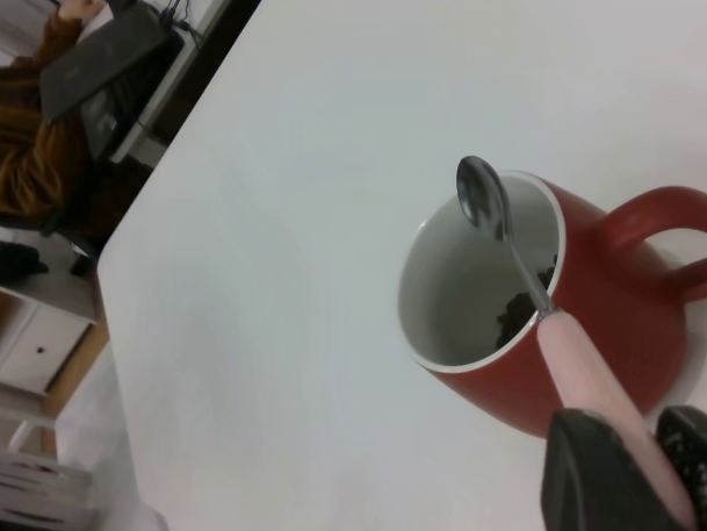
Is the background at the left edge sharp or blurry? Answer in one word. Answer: Blurry
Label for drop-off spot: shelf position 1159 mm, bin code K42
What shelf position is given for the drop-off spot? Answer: The shelf position given is 1159 mm.
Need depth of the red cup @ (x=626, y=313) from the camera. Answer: 0.246 m
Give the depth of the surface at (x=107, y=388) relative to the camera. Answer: 1.253 m
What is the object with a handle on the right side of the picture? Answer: It is a red mug with a white inside.
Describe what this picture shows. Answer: A gripper holds a small spoon with a pink handle over a tilted red mug with some dark bits inside, on a white table, with a person in brown clothing in the background.
